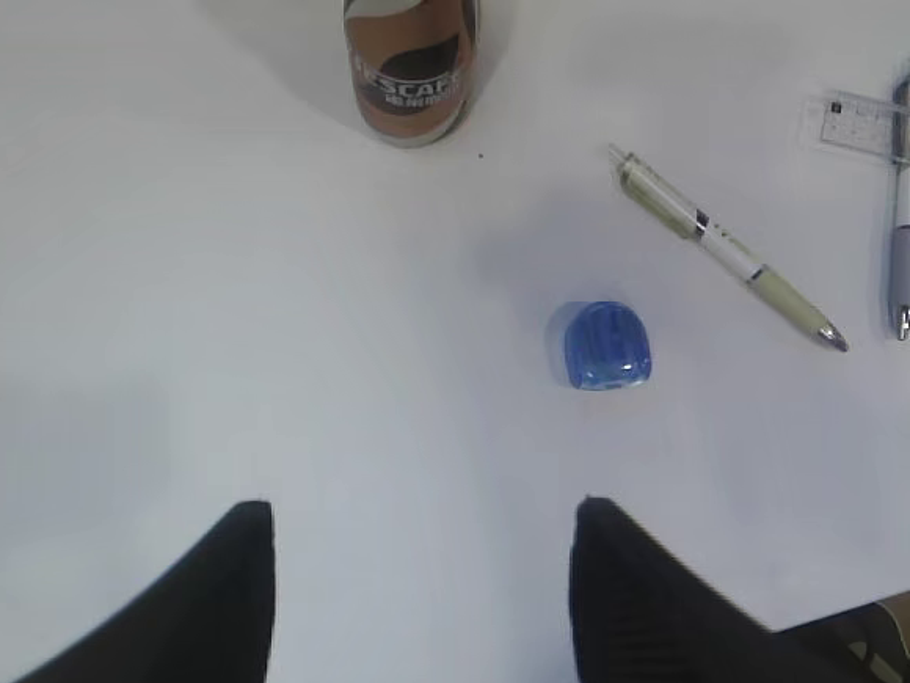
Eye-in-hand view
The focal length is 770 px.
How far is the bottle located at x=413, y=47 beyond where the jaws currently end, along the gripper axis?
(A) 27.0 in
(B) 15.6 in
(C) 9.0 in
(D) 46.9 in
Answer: (C)
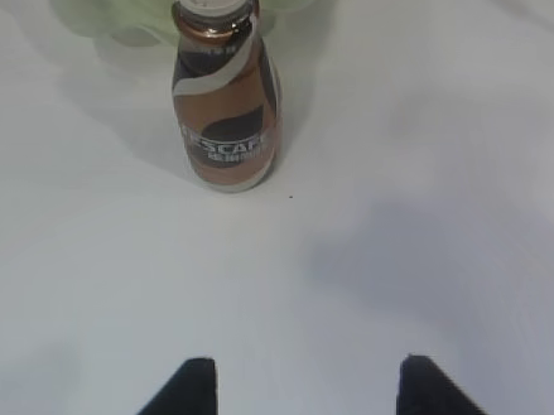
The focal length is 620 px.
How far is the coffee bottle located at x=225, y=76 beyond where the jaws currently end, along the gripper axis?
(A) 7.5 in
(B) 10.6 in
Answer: (A)
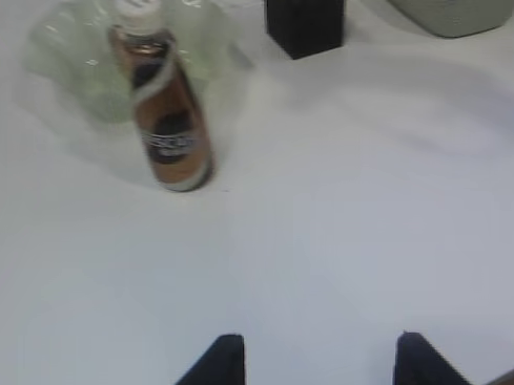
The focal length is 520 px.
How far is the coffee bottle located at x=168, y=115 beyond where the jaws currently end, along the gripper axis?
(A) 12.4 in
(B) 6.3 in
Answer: (A)
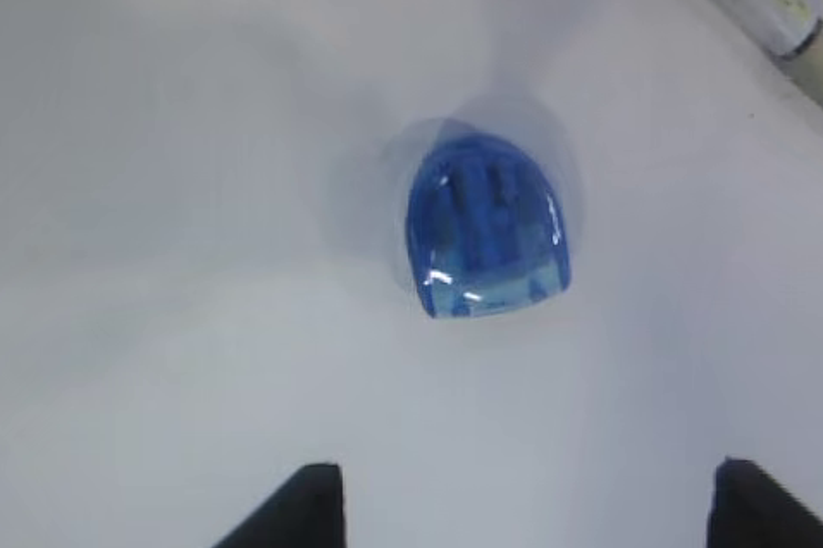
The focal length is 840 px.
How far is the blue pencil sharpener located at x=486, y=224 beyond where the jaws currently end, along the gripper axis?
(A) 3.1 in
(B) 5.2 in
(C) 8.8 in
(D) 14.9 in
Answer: (A)
